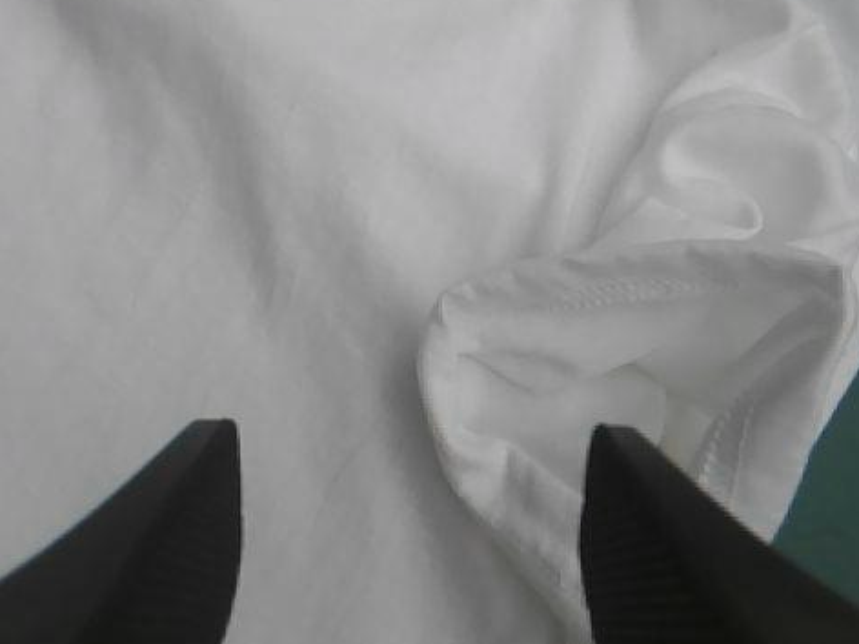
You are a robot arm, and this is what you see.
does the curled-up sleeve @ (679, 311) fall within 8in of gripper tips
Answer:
yes
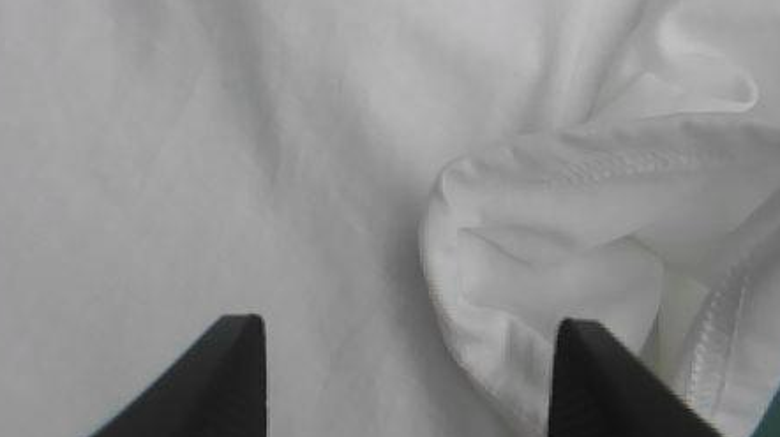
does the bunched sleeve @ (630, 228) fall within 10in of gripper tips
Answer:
yes
